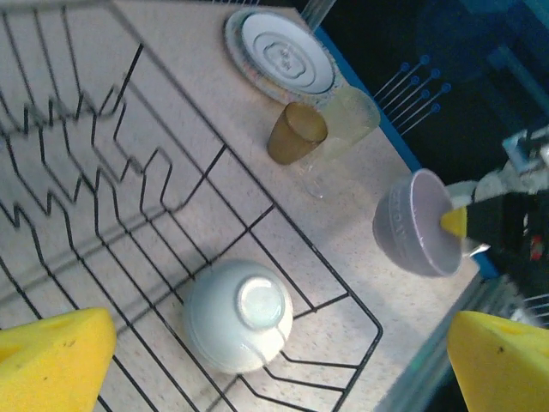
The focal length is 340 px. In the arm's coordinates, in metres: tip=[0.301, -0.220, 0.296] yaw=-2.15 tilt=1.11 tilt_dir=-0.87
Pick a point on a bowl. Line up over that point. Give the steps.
Bowl: pixel (237, 309)
Going straight down, the gripper lands at: (127, 385)
Offset right in the image ≈ 0.067 m
Offset up in the image ≈ 0.058 m
Image right, in the arm's axes = (cos(yaw), sin(yaw)) = (cos(-2.15), sin(-2.15)) = (-0.547, -0.837)
Image up, in the arm's axes = (-sin(yaw), cos(yaw)) = (0.837, -0.547)
Move = offset right · image right + offset up · image up = 0.067 · (-0.547, -0.837) + 0.058 · (0.837, -0.547) = (0.012, -0.088) m
Goal = tip + move = (0.301, -0.220) + (0.012, -0.088) = (0.313, -0.308) m
Distance to move = √(0.012² + (-0.088)²) = 0.089 m
Already lined up (within 0.02 m)? 0.089 ≥ 0.02, so no
